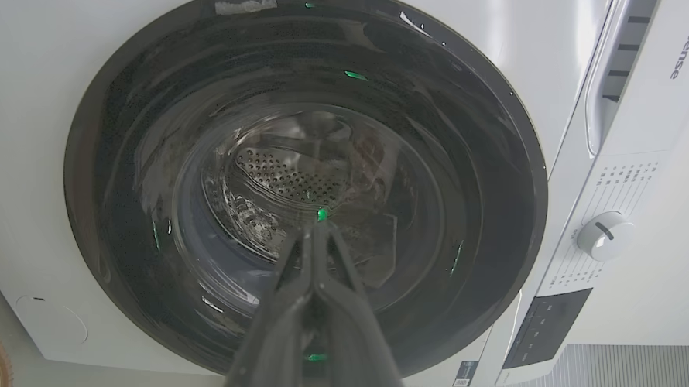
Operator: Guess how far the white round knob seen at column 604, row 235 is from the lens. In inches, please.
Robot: 17.3 in.
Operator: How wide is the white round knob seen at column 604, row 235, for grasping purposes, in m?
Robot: 0.055 m.
